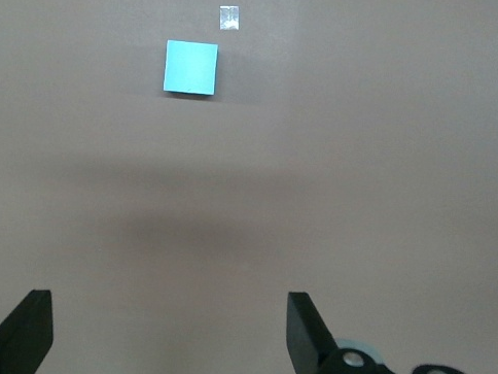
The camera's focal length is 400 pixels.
**Question:** How far is the small light sky-blue matte cube from the end effector fingertips (millimeters)? Roughly is fine. Don't use digits.
**Answer:** three hundred sixty-three millimetres

